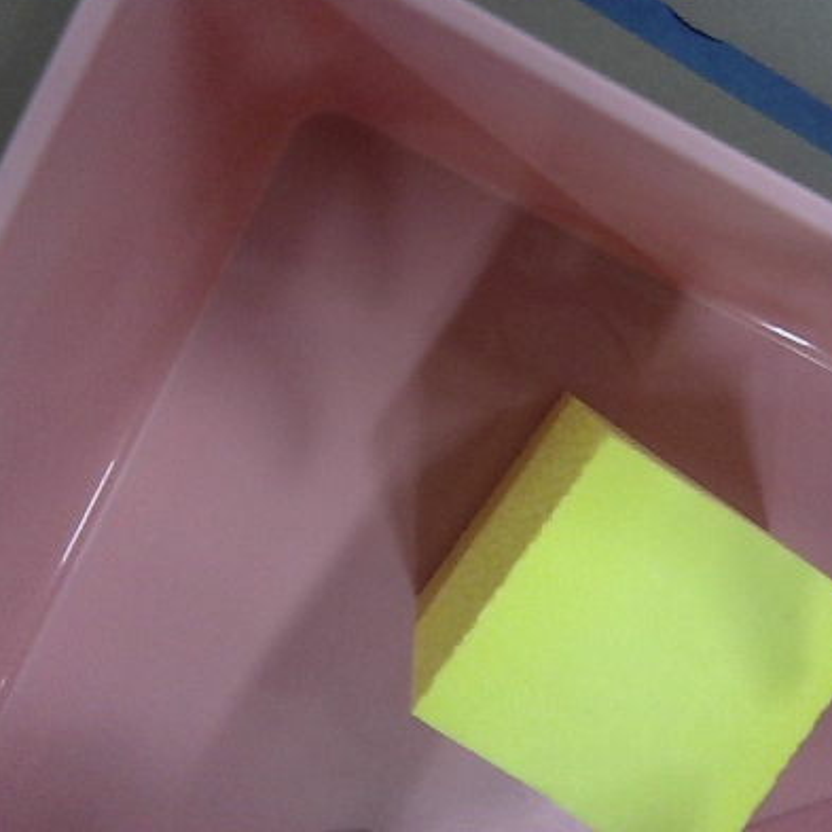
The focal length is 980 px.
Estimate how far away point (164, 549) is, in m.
0.23
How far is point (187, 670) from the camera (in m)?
0.23
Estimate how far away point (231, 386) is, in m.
0.22
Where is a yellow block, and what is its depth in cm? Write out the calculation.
Pixel: (627, 646)
Endpoints: (530, 785), (725, 507)
Size in the image = √((725 - 530)² + (785 - 507)²) = 340 px
Real size ≈ 6.0 cm
Depth = focal length · real size / size in the image = 980 · 6.0 / 340 = 17.3 cm
